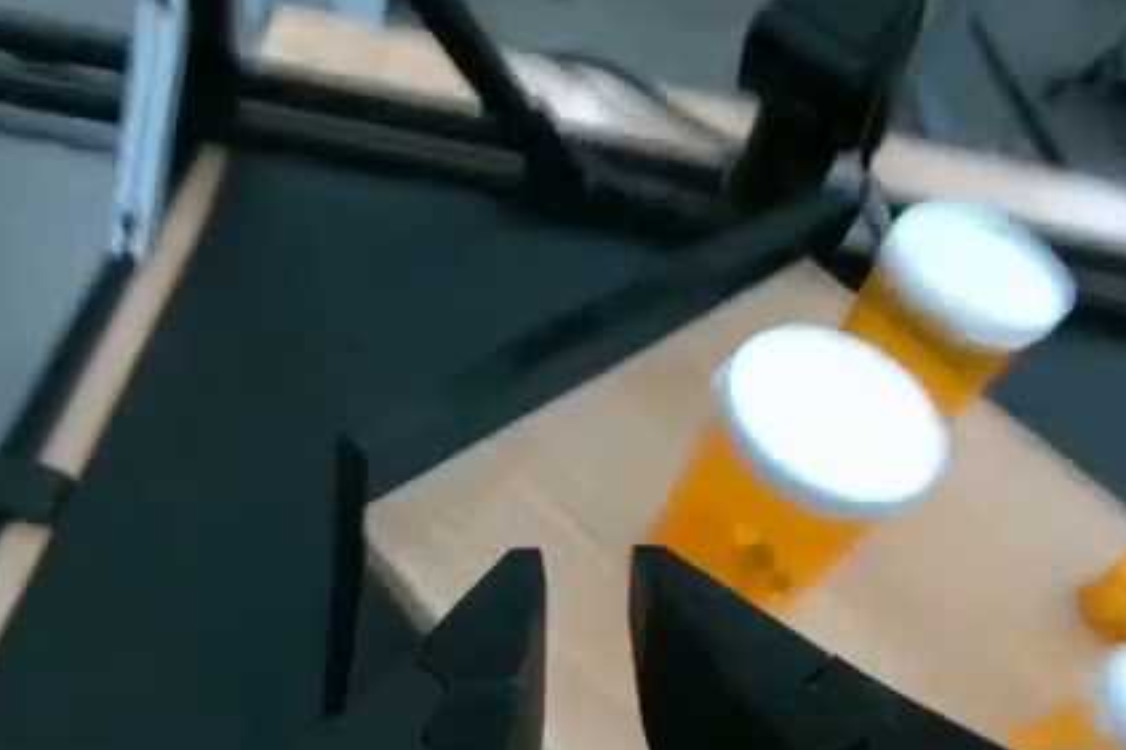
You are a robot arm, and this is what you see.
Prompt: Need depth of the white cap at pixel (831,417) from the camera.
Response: 6.7 in

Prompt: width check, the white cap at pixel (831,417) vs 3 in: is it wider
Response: nope

